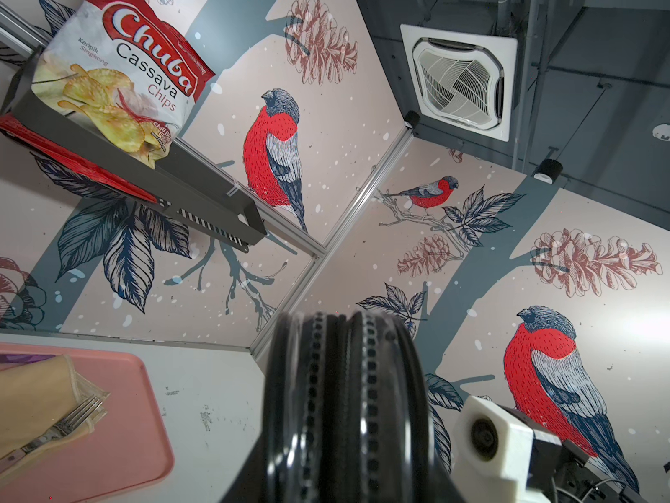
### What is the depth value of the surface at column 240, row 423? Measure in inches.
26.8 in

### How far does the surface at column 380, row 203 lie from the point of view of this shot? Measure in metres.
1.011 m

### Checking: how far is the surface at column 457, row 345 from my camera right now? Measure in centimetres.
75.9 cm

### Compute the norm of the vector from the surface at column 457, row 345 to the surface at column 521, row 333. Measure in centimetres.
15.6 cm

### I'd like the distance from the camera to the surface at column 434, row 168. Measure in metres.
0.946 m

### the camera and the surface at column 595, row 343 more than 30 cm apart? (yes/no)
yes

